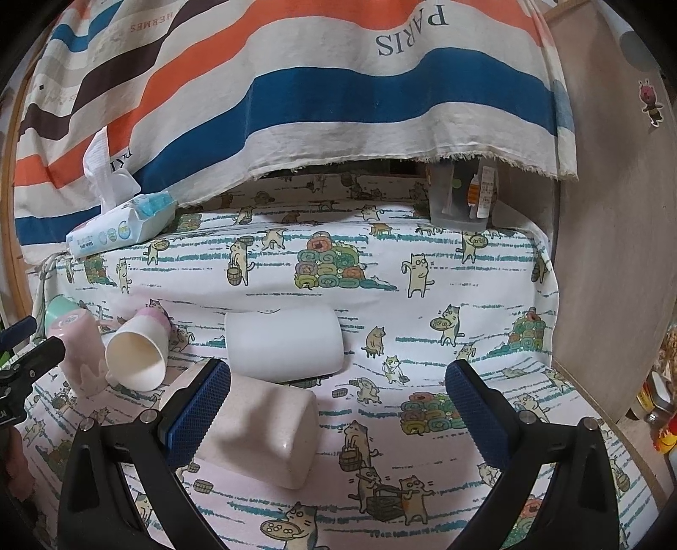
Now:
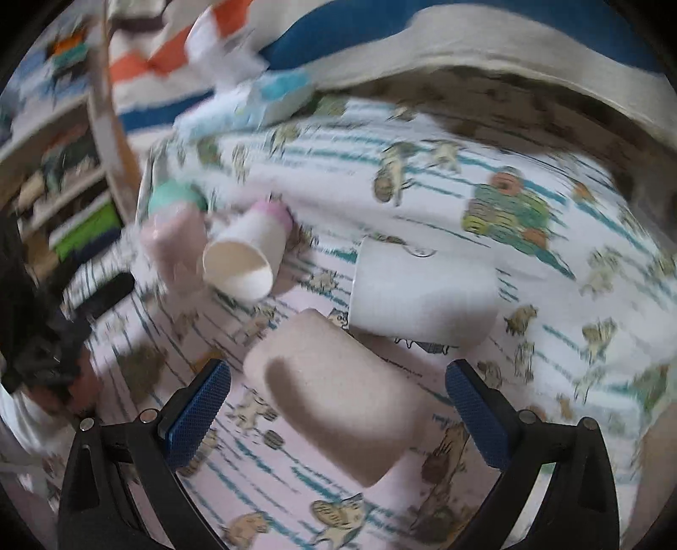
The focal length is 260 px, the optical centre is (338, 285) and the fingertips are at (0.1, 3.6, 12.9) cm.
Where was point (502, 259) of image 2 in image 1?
[336, 300]
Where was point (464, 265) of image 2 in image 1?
[304, 310]
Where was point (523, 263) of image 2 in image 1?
[353, 296]
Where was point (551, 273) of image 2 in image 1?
[378, 294]
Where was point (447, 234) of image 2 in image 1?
[288, 296]
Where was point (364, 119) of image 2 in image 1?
[215, 227]
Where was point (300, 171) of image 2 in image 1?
[172, 274]
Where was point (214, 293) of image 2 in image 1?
[117, 391]
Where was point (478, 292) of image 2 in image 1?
[323, 327]
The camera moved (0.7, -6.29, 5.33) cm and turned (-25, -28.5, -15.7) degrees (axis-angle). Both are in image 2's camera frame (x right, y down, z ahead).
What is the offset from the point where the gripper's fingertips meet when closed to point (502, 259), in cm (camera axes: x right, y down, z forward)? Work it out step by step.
In image 1: (336, 300)
Lens distortion: significant, but it mostly cancels in the depth
Corrected for the turn = (336, 300) rotated by (25, 28.5, 15.7) degrees = (496, 194)
Shift in y = 194 - 259 = -65 px
Pixels from centre = 194 - 285 = -91 px
Depth = (focal length × move down - pixels from centre × move ahead) / shift = (260 × (-6.29) - (-91) × 5.33) / (-65) = (-1635.4 - (-485.03)) / (-65) = -1150.37 / (-65) = 17.7 cm
Right of the camera ≈ 13.1 cm
Down from the camera ≈ -2.0 cm
Offset = (right, down, depth) - fingertips = (13.1, -2.0, 17.7) - (0.1, 3.6, 12.9) = (13.0, -5.6, 4.8) cm
Between the fingers? no
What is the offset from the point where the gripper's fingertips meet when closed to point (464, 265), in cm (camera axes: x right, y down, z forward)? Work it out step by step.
In image 1: (304, 310)
Lens distortion: small
Corrected for the turn = (304, 310) rotated by (25, 28.5, 15.7) degrees = (452, 198)
Shift in y = 198 - 265 = -67 px
Pixels from centre = 198 - 285 = -87 px
Depth = (focal length × move down - pixels from centre × move ahead) / shift = (260 × (-6.29) - (-87) × 5.33) / (-67) = (-1635.4 - (-463.71)) / (-67) = -1171.69 / (-67) = 17.5 cm
Right of the camera ≈ 9.2 cm
Down from the camera ≈ -1.5 cm
Offset = (right, down, depth) - fingertips = (9.2, -1.5, 17.5) - (0.1, 3.6, 12.9) = (9.1, -5.1, 4.6) cm
Between the fingers? no
